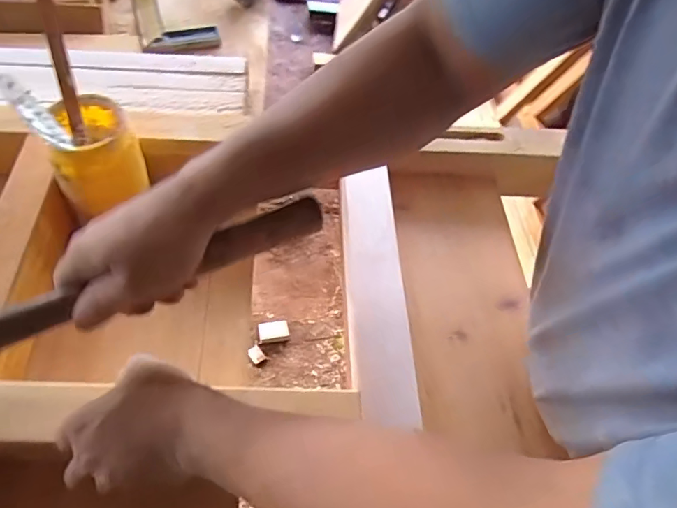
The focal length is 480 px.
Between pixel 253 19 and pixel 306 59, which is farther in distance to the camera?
pixel 306 59

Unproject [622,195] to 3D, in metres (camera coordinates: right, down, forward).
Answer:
(0.159, -0.033, 0.299)

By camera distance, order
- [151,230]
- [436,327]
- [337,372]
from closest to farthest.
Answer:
[151,230] < [436,327] < [337,372]

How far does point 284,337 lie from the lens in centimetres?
140.5

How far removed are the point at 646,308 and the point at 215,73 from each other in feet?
1.91

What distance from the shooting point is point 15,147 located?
0.54 m

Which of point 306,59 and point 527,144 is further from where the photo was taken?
point 306,59

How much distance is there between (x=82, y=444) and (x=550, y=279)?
1.274 ft

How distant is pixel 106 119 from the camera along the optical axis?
511 millimetres

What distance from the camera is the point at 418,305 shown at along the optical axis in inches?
20.38

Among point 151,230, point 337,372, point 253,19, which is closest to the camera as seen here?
point 151,230

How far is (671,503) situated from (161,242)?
28.3cm

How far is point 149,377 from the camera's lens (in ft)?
1.15

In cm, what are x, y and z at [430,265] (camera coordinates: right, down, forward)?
(9.8, 1.3, 55.2)

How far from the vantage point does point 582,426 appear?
13.67 inches

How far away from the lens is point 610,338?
31.0 centimetres

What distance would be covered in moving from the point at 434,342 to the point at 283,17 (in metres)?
2.12

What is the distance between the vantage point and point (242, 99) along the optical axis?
644 mm

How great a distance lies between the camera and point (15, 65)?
0.62 m

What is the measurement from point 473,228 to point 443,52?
0.29 m

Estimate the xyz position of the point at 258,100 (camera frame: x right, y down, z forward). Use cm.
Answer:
(-12.6, -23.5, 73.3)

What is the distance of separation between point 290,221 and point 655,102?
235 mm

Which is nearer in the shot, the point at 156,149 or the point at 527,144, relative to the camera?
the point at 156,149
